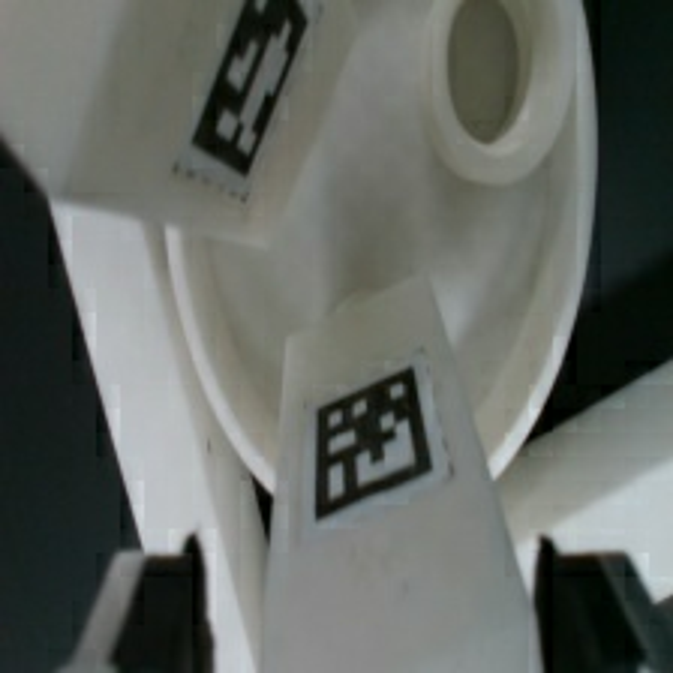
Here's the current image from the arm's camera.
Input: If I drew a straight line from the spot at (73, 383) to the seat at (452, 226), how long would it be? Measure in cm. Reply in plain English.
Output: In the real scene, the spot at (73, 383) and the seat at (452, 226) are separated by 12.1 centimeters, point to point.
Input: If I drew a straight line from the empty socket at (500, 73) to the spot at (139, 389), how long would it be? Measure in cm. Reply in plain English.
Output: In the real scene, the empty socket at (500, 73) and the spot at (139, 389) are separated by 10.5 centimeters, point to point.
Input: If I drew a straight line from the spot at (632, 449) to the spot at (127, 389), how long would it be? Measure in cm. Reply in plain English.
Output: In the real scene, the spot at (632, 449) and the spot at (127, 389) are separated by 12.8 centimeters, point to point.
